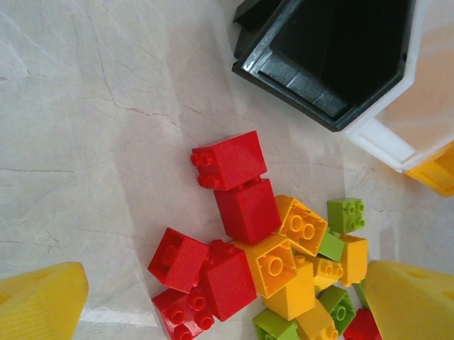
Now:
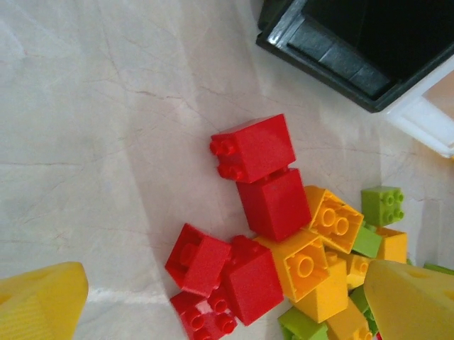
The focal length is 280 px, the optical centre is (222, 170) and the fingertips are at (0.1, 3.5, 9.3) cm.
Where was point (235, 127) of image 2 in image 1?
[213, 142]
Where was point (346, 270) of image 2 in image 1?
[313, 272]
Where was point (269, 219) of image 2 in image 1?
[243, 223]
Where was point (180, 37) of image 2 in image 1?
[166, 63]
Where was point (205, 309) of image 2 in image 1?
[185, 305]
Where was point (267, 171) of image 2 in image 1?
[242, 180]
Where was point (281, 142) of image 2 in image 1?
[254, 155]
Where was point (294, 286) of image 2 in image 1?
[265, 284]
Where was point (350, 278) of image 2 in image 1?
[317, 279]
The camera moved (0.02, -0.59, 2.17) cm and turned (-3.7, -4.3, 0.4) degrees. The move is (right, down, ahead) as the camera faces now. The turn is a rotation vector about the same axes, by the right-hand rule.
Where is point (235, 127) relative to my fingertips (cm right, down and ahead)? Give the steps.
In image 1: (213, 142)
Lens distortion: small
Without the rotation = (213, 142) rotated by (3.7, 4.3, -0.4) degrees = (234, 124)
Parallax in y = 124 - 127 = -3 px, too small to triangulate
Depth by eye: about 17.9 cm
Right of the camera = (x - centre x) * depth / focal length = (235 - 222) * 17.9 / 280 = 0.8 cm
Down from the camera = (y - centre y) * depth / focal length = (127 - 170) * 17.9 / 280 = -2.7 cm
From the fingertips = (right, down, depth) - fingertips = (0.8, -2.7, 17.9) - (0.1, 3.5, 9.3) = (0.7, -6.2, 8.6) cm
Would closing now pinch that exact spot? no
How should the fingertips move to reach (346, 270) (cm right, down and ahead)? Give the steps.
In image 1: (313, 272)
Lens distortion: small
Without the rotation = (313, 272) rotated by (3.7, 4.3, -0.4) degrees = (335, 254)
Parallax in y = 254 - 270 = -16 px
Pixels from centre = 254 - 170 = 84 px
Depth = (focal length * move down - pixels from centre * move ahead) / parallax = (280 * (-0.59) - 84 * 2.17) / (-16) = (-165.2 - 182.28) / (-16) = -347.48 / (-16) = 21.7 cm
Right of the camera = (x - centre x) * depth / focal length = (346 - 222) * 21.7 / 280 = 9.6 cm
Down from the camera = (y - centre y) * depth / focal length = (270 - 170) * 21.7 / 280 = 7.8 cm
From the fingertips = (right, down, depth) - fingertips = (9.6, 7.8, 21.7) - (0.1, 3.5, 9.3) = (9.5, 4.3, 12.4) cm
Would closing now pinch that exact spot? no
